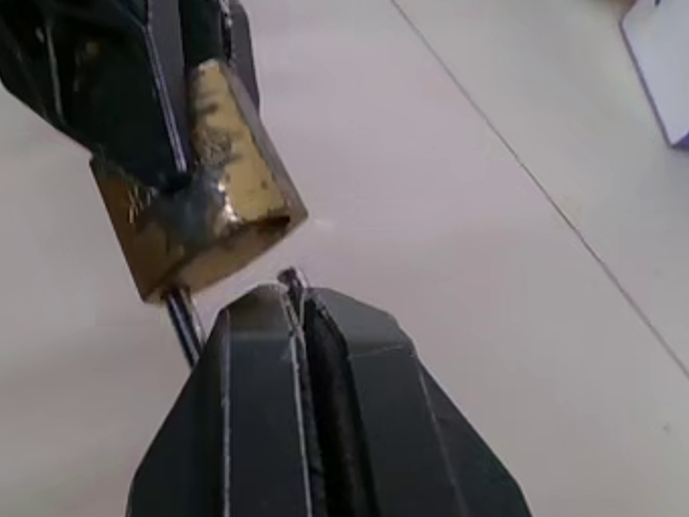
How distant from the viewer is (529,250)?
0.286 meters

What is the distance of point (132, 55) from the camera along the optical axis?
9.7cm

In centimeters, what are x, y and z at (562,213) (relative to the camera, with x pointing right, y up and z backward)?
(7.7, 1.6, -30.6)

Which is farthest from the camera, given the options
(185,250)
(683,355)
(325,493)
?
(683,355)

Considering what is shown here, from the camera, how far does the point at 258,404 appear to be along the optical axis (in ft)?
0.229

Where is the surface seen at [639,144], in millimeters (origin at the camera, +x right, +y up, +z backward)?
(119, 46, -352)

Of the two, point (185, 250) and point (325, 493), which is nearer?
point (325, 493)

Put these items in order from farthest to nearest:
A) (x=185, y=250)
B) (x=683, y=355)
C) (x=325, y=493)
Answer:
(x=683, y=355), (x=185, y=250), (x=325, y=493)

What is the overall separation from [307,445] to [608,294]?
230 millimetres

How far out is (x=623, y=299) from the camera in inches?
11.04

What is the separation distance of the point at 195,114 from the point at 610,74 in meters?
0.317

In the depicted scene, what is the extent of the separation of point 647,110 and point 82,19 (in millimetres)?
320

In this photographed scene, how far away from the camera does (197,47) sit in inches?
4.54

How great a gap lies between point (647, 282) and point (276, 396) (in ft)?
0.801

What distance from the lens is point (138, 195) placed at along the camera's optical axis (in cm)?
10.4

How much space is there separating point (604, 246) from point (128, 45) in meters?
0.233

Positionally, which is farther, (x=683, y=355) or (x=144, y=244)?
(x=683, y=355)

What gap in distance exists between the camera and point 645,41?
1.241ft

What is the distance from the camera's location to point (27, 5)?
9.9 centimetres

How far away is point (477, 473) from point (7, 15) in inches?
3.17

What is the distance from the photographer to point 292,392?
0.072 m

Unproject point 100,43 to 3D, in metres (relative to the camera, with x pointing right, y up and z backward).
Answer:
(-0.031, 0.027, -0.099)
